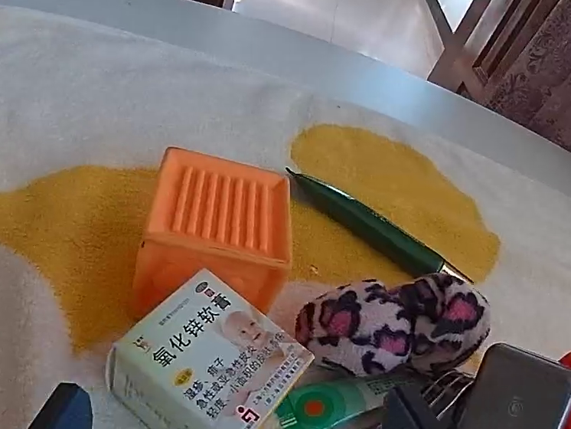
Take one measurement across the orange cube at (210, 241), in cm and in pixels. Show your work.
Real span ≈ 5.4 cm
Endpoints: (144, 227), (291, 259)
Apparent span = sqrt((291 - 144)^2 + (259 - 227)^2) = 150 px
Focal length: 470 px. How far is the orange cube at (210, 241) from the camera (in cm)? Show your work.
Depth = focal length * real span / apparent span = 470 * 5.4 / 150 = 16.9 cm
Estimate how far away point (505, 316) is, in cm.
26.0
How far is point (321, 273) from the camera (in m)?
0.238
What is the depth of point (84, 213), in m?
0.220
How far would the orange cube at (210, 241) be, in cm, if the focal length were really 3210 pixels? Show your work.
Depth = focal length * real span / apparent span = 3210 * 5.4 / 150 = 115.6 cm
